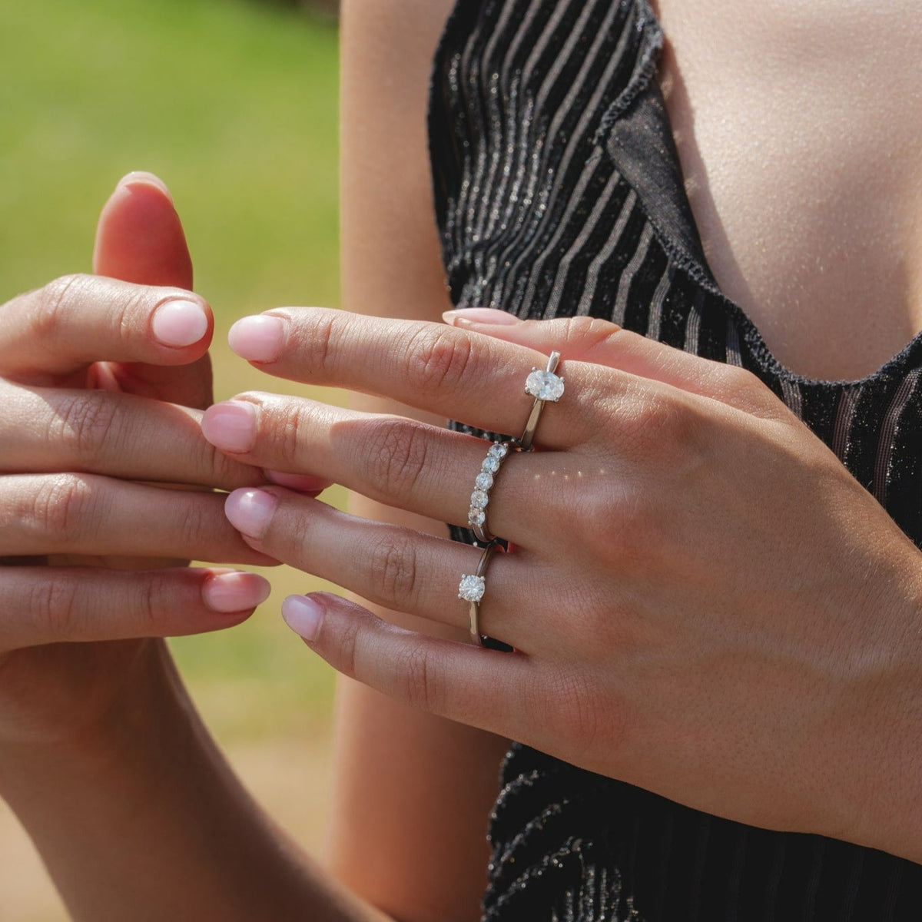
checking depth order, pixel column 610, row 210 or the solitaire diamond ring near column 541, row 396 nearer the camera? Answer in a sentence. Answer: Of pixel column 610, row 210 and the solitaire diamond ring near column 541, row 396, the one in front from the camera's view is the solitaire diamond ring near column 541, row 396.
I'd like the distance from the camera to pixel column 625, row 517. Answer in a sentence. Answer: In camera coordinates, pixel column 625, row 517 has a depth of 28.9 centimeters.
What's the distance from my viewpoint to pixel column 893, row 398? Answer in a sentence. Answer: In this image, the depth of pixel column 893, row 398 is roughly 32.2 centimeters.
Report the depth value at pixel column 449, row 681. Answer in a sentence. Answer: From where the picture was taken, pixel column 449, row 681 is about 30.7 centimeters away.
